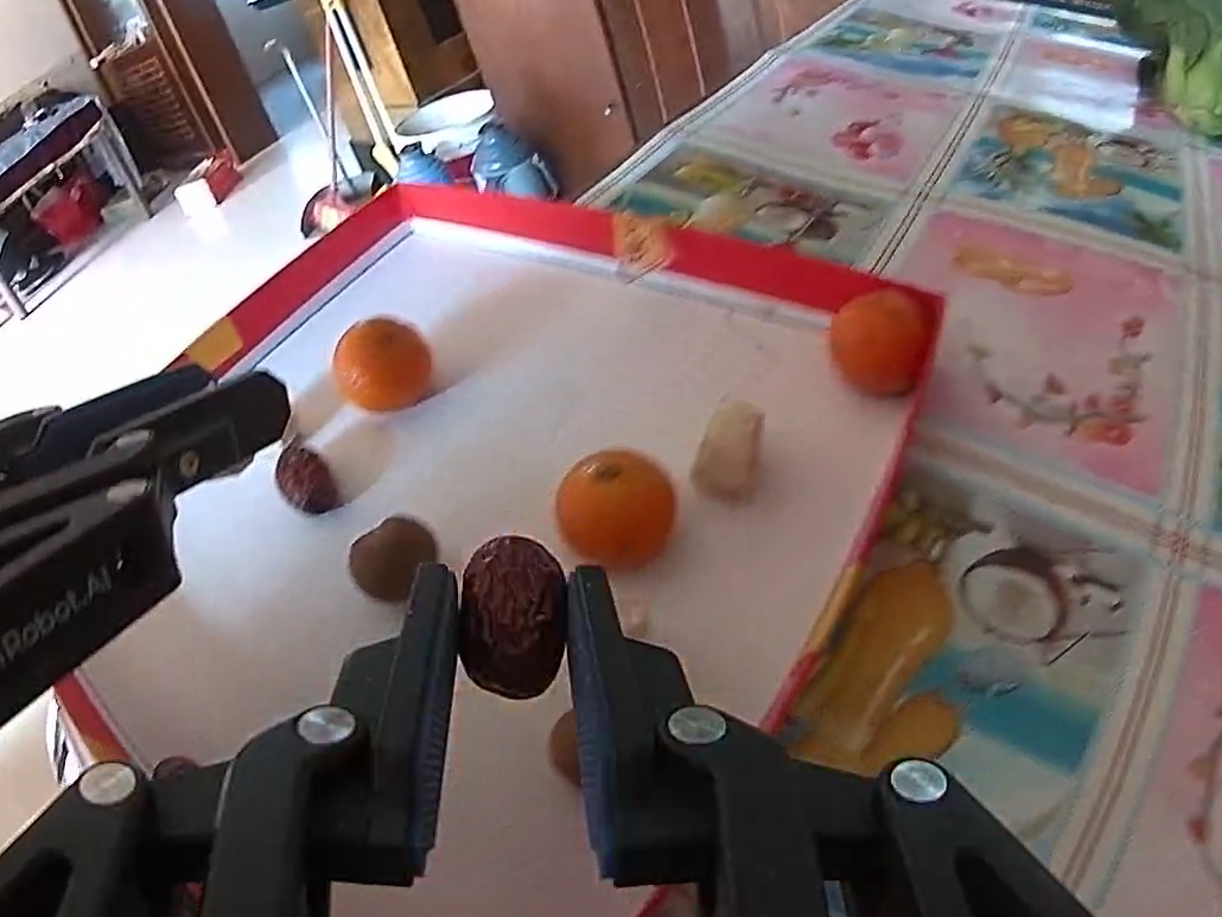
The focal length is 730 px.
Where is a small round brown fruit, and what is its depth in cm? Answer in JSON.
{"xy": [515, 581], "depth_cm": 11.5}
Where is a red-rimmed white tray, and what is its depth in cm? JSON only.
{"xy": [567, 351], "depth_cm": 26.9}
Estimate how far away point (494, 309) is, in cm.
29.9
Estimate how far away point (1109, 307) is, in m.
0.21
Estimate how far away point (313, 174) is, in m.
2.88
